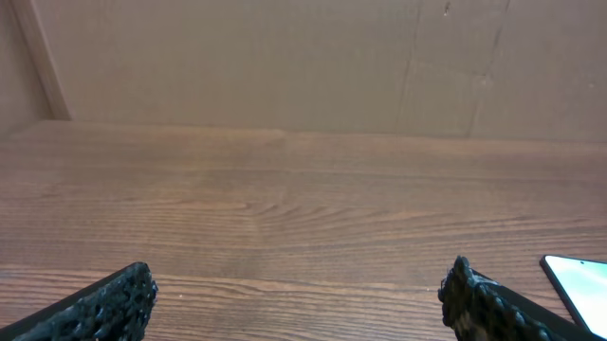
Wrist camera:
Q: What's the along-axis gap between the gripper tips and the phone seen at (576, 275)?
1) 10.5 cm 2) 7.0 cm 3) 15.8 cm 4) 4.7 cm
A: 3
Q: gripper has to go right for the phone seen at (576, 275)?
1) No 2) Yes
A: 2
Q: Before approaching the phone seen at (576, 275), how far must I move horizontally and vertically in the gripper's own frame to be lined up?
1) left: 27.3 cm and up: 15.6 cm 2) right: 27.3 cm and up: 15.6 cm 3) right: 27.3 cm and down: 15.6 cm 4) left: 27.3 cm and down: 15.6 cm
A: 3
